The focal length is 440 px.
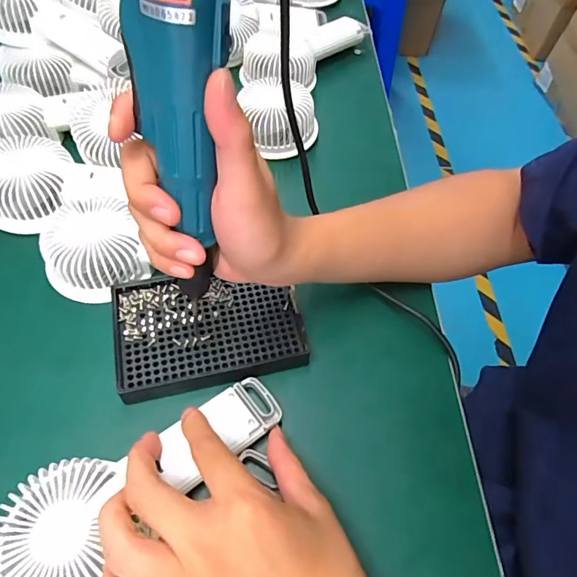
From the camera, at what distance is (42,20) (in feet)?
1.436

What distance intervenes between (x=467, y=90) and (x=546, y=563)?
1719 mm

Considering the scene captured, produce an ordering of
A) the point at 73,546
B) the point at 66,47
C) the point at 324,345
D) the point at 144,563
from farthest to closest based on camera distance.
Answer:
the point at 66,47
the point at 324,345
the point at 73,546
the point at 144,563

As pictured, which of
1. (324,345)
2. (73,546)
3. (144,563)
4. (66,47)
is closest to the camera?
(144,563)

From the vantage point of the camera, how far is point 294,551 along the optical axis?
208 mm

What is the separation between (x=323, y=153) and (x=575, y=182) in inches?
9.43

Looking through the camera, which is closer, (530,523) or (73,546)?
(73,546)

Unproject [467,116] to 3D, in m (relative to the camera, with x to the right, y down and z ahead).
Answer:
(0.663, -0.636, 1.625)

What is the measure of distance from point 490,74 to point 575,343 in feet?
5.714

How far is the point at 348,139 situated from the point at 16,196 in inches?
12.91

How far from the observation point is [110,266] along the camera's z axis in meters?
0.344

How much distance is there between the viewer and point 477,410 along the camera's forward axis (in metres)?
0.415

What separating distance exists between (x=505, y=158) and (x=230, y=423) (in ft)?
5.220

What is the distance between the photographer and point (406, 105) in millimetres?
1627

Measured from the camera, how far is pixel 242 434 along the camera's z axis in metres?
0.285

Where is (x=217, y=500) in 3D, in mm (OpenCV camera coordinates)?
(-35, 105, 217)

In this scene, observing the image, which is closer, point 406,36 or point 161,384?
point 161,384

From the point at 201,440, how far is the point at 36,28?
0.447 meters

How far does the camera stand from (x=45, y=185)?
1.217ft

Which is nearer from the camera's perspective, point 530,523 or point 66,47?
point 530,523

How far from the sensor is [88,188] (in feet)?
1.240

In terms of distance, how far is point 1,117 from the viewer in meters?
0.401

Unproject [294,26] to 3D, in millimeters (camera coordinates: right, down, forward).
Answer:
(7, -304, 510)
